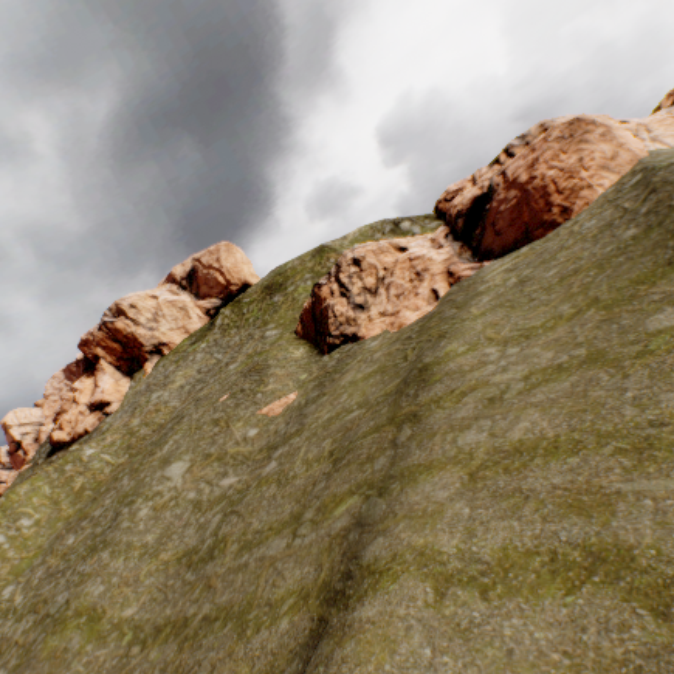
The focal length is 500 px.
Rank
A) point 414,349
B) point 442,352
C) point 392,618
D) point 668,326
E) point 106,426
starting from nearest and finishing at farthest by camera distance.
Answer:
point 392,618 < point 668,326 < point 442,352 < point 414,349 < point 106,426

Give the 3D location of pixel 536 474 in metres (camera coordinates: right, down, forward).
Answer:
(3.92, 2.79, 10.43)

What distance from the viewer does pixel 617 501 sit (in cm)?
890

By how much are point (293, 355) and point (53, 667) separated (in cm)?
2359

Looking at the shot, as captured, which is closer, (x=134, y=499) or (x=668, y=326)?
(x=668, y=326)

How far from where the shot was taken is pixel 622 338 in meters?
13.4

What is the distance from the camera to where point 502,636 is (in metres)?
7.52

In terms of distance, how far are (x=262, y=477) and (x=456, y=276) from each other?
16.5m

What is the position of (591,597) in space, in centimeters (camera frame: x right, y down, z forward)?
(358, 376, 753)

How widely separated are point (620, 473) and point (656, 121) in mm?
50620

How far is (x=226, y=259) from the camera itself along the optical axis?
67170 millimetres

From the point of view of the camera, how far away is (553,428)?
38.0 feet

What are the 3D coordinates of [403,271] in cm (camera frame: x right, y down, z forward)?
(414, -419, 3351)

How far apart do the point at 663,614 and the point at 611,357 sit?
7.18m

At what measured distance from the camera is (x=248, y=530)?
1726 centimetres

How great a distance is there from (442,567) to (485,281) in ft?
60.8

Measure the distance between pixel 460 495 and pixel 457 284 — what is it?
19411mm

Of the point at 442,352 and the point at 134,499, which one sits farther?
the point at 134,499

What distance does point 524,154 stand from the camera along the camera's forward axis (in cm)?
3045

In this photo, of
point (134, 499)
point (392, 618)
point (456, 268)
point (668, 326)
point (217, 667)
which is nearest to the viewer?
point (392, 618)

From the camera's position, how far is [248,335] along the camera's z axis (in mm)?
49541

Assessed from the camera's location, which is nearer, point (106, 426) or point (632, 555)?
point (632, 555)

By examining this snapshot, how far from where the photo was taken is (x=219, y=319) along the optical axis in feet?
189
